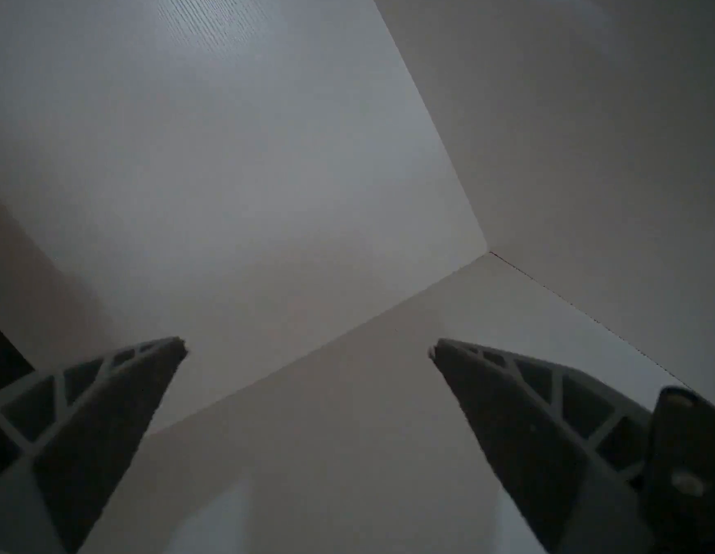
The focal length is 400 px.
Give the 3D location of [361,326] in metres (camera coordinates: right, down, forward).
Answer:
(0.007, 0.067, 0.538)

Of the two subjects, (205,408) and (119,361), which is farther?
(205,408)

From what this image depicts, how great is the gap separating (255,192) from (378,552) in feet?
1.190

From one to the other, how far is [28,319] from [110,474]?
1.718 feet

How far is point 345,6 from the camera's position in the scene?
1.271 ft

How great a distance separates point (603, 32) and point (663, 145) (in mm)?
63

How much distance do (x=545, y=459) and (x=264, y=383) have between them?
0.500 metres

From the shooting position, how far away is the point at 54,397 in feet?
0.231

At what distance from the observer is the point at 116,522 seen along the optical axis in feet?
1.398

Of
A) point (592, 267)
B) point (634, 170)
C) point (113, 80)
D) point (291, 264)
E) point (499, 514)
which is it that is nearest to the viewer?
point (634, 170)

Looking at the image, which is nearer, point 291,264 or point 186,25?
point 186,25

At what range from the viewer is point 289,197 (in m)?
0.455

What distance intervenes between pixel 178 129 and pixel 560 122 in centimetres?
36.7

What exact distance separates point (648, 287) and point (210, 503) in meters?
0.437

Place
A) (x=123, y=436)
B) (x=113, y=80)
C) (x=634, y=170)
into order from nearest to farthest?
(x=123, y=436)
(x=634, y=170)
(x=113, y=80)

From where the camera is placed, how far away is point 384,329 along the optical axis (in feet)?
1.668

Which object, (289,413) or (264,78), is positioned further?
(289,413)

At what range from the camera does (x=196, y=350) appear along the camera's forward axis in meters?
0.510

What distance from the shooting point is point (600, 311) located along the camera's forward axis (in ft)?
1.139

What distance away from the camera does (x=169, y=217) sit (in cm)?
43.6

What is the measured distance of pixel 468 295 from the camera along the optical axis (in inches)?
19.06

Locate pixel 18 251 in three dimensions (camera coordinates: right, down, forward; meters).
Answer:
(-0.410, -0.023, 0.412)

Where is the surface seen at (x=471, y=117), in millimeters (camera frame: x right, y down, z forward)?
(109, -148, 363)
